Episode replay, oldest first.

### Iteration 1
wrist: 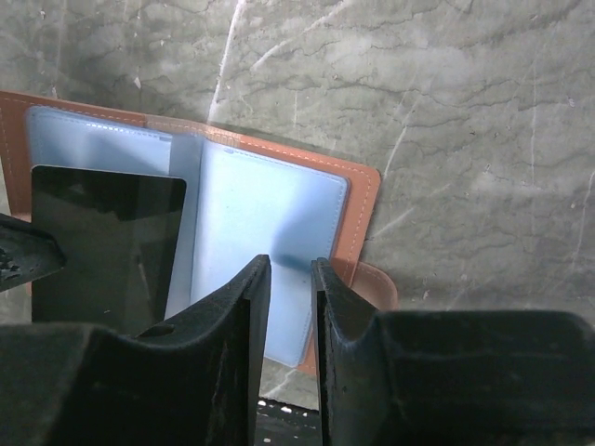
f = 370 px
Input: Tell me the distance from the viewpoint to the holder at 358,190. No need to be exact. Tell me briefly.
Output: The camera is 14 centimetres from the holder at 358,190.
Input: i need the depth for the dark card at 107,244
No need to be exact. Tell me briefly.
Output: Somewhere near 15 centimetres.

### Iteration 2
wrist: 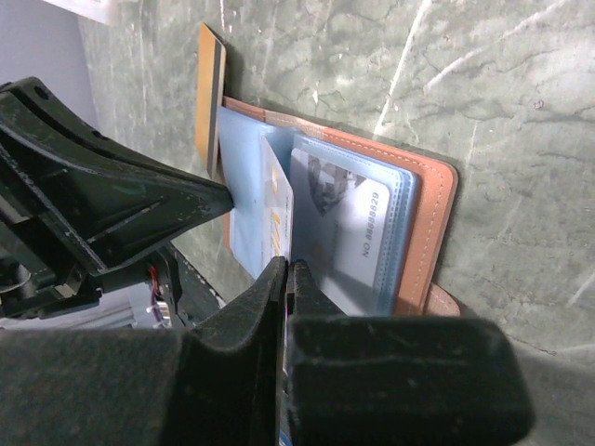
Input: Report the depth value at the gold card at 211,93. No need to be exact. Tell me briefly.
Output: It's 22 centimetres away.
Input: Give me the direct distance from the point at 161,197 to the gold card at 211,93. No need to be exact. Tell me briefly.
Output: I get 7 centimetres.
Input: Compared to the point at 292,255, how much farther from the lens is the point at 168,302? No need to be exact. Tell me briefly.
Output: 25 centimetres farther.
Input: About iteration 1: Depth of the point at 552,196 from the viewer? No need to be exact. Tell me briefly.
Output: Around 13 centimetres.
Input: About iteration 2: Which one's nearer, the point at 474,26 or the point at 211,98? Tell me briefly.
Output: I'd say the point at 474,26.

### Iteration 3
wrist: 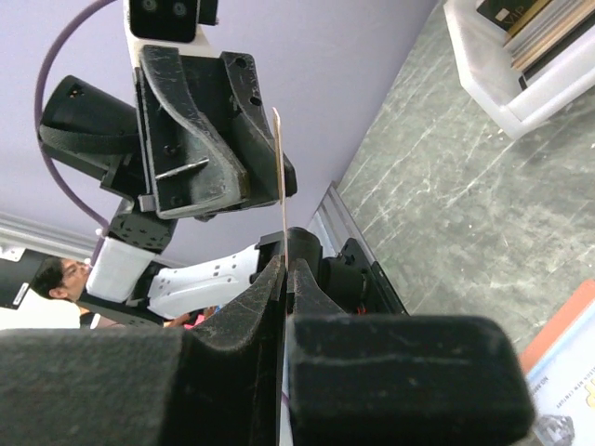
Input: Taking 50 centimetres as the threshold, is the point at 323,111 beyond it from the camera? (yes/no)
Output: Yes
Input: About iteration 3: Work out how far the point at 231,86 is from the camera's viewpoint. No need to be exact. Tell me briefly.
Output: Estimated at 22 centimetres.
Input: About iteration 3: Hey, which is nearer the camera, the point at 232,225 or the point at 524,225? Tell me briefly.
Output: Should be the point at 524,225.

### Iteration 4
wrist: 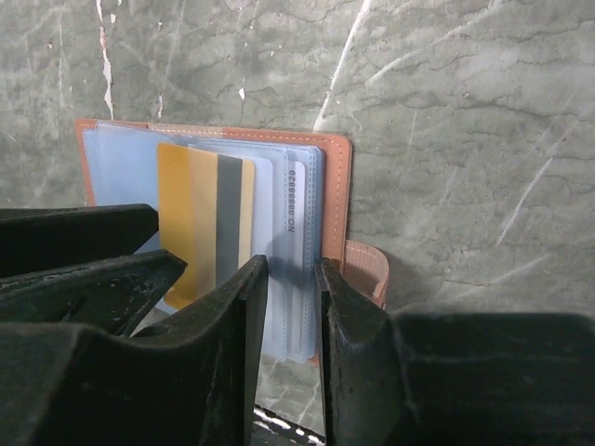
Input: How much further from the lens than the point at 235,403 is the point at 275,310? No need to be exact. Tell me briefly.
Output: 8 centimetres behind.
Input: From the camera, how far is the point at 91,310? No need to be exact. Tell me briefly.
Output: The depth is 13 centimetres.
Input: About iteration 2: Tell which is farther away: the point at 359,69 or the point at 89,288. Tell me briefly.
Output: It's the point at 89,288.
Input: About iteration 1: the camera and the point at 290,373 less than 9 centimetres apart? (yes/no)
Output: No
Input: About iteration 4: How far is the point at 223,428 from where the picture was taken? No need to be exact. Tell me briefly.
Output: It's 8 centimetres away.
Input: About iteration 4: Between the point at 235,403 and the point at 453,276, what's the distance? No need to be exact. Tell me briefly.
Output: Just about 9 centimetres.
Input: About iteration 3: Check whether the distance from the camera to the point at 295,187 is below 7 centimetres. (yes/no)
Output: No
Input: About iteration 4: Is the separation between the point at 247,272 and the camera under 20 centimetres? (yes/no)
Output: Yes
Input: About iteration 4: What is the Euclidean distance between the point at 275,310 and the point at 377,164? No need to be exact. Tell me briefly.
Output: Around 8 centimetres.
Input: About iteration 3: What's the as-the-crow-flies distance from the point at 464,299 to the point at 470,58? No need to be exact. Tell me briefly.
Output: Best guess: 22 centimetres.
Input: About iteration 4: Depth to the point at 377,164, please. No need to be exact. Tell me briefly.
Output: The point at 377,164 sits about 13 centimetres away.
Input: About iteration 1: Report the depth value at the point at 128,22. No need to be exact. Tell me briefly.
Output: Roughly 15 centimetres.
